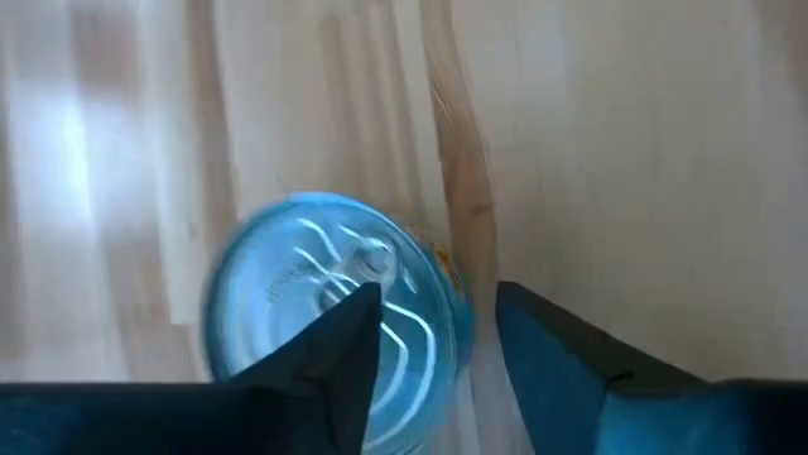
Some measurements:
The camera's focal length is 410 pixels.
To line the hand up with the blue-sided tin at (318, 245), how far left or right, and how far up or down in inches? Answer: 1.6 in left and 0.2 in up.
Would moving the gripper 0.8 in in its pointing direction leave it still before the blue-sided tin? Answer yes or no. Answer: Yes.
